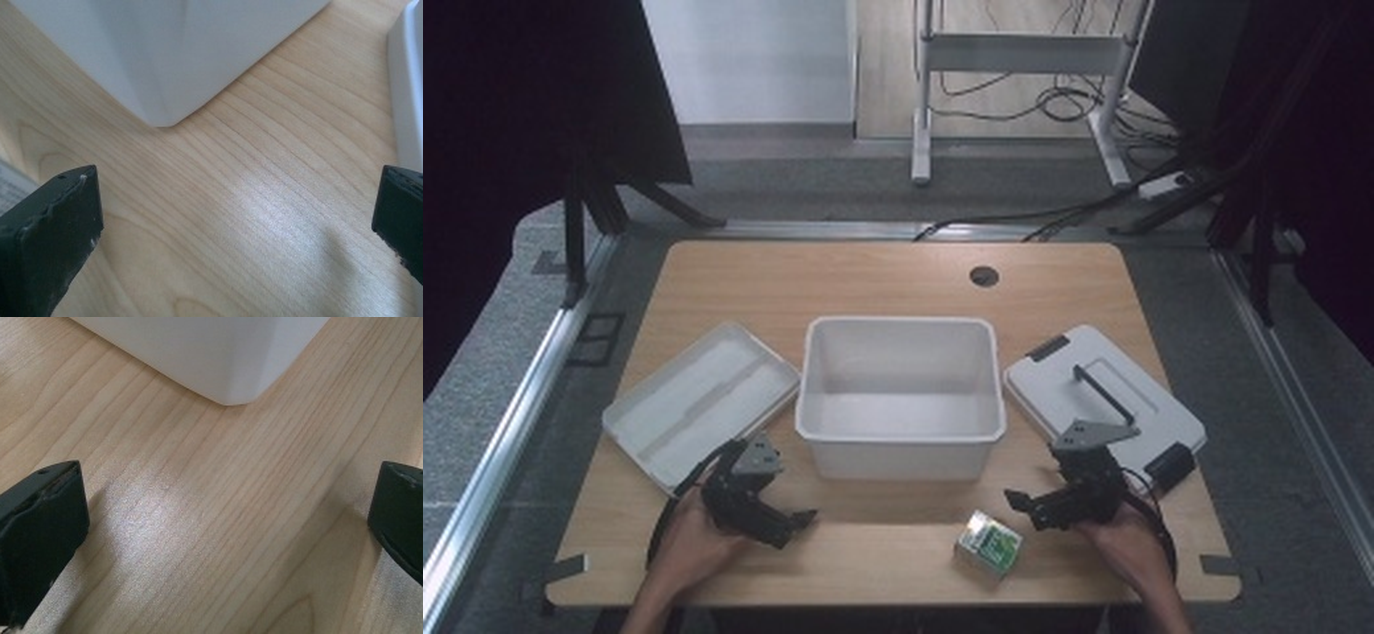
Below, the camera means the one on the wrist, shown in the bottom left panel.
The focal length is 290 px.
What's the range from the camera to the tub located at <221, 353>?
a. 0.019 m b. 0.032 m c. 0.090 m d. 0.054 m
c
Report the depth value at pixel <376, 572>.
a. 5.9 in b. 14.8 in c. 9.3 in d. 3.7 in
d
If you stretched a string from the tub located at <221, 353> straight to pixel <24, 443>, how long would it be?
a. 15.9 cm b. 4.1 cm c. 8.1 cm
c
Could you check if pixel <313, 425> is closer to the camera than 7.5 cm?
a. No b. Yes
a
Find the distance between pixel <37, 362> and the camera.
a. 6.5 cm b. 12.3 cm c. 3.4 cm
b
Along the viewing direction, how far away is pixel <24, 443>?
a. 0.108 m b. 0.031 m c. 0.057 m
a
